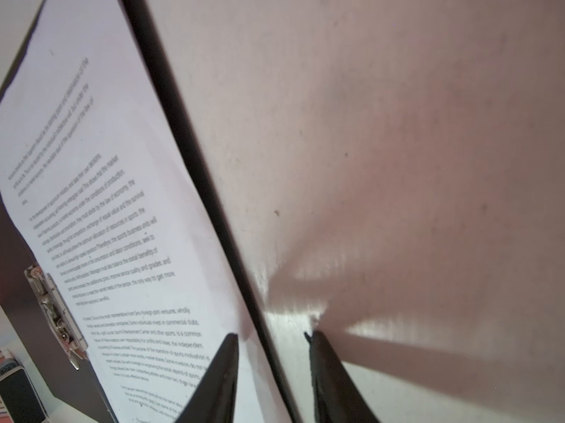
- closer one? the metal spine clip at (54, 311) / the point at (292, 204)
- the point at (292, 204)
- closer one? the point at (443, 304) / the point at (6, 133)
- the point at (443, 304)
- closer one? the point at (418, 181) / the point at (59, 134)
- the point at (418, 181)
